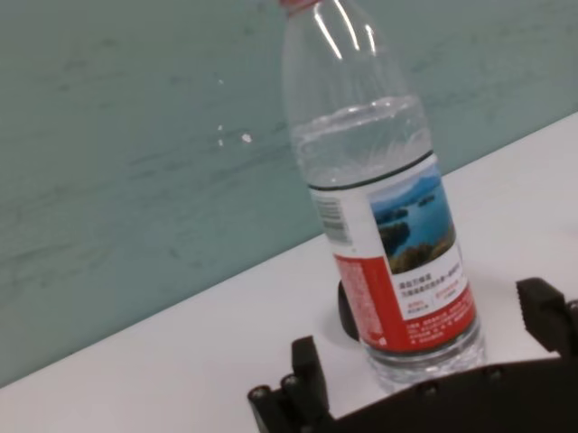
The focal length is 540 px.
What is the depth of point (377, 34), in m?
0.57
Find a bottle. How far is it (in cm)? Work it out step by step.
Pixel: (359, 133)
Edge pixels: (314, 201), (437, 169)
Size in pixels = √((437 - 314)² + (201 - 169)²) = 127 px
Physical size ≈ 5.8 cm
Depth = focal length · physical size / size in pixels = 540 · 5.8 / 127 = 24.7 cm
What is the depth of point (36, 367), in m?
0.48
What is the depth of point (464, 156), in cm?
63.9
